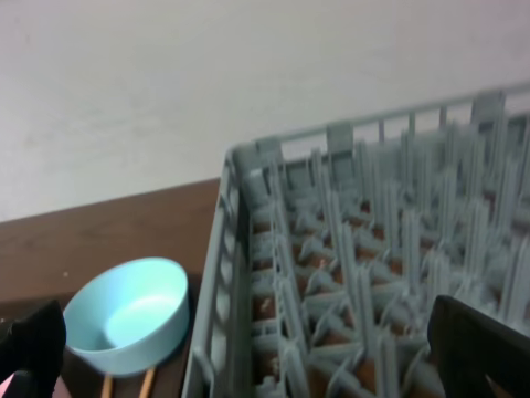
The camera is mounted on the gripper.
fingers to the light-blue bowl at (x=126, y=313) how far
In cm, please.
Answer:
31.7cm.
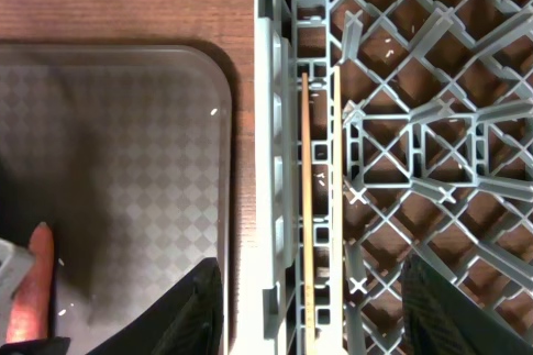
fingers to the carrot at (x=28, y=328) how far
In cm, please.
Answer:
33.0cm.
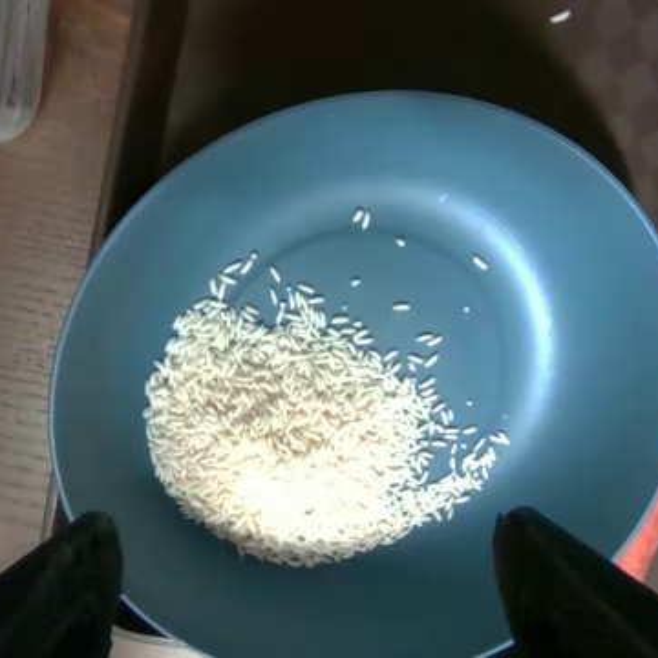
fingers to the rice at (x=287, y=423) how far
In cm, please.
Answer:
12.9cm.
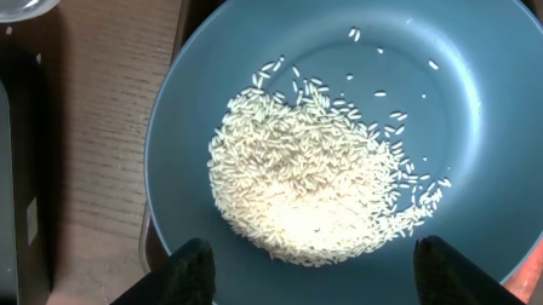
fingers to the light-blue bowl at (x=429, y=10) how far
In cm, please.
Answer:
14.2cm.
